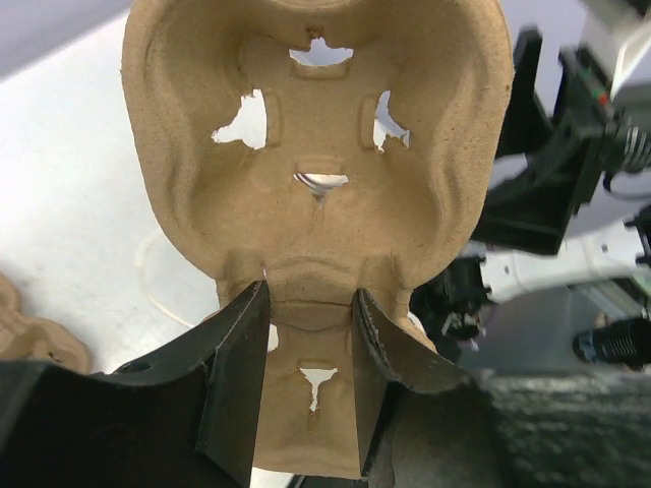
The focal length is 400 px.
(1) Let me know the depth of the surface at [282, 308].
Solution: Looking through the camera, the surface at [282, 308] is about 14.8 cm away.
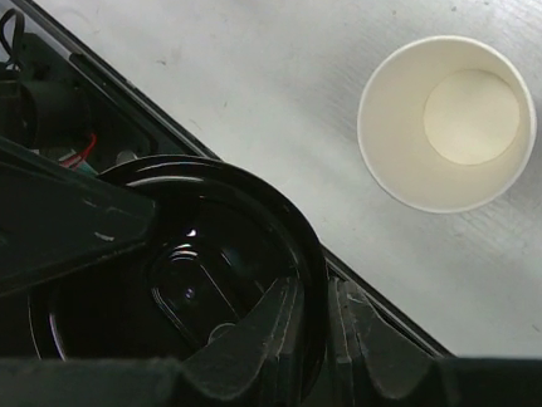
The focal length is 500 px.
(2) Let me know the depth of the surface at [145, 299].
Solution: Looking through the camera, the surface at [145, 299] is about 16.7 cm away.
